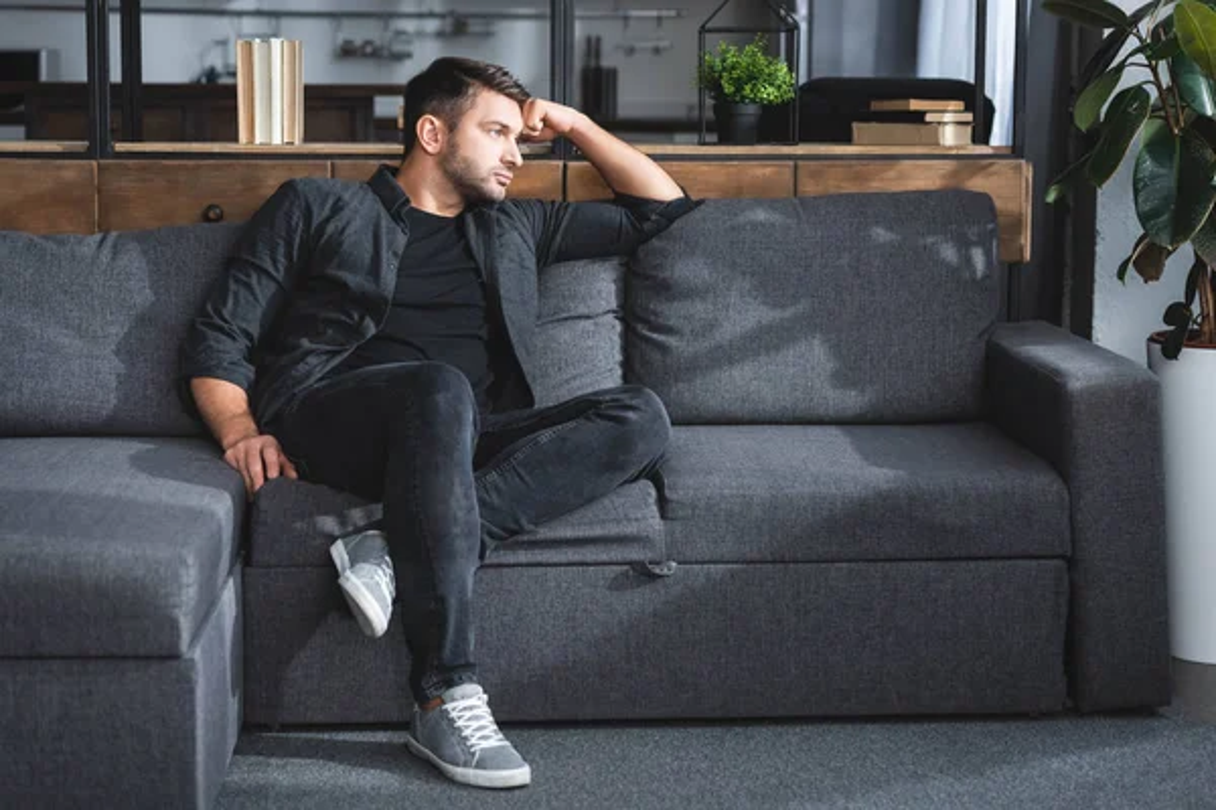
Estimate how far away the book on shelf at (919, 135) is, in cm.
359.6
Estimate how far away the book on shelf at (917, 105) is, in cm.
362.1
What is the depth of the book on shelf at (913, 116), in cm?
365.2
